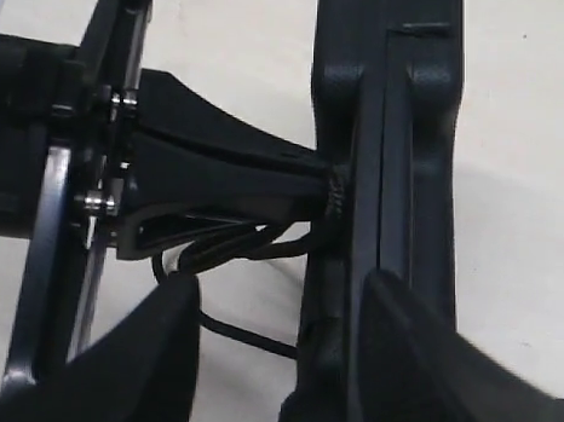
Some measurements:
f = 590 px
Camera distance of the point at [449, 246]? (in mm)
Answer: 230
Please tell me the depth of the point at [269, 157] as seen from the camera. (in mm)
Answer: 198
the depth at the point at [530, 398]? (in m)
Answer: 0.075
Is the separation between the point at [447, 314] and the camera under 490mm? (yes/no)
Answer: Yes.
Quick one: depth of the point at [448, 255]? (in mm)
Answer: 226
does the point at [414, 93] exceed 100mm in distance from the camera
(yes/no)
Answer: Yes.
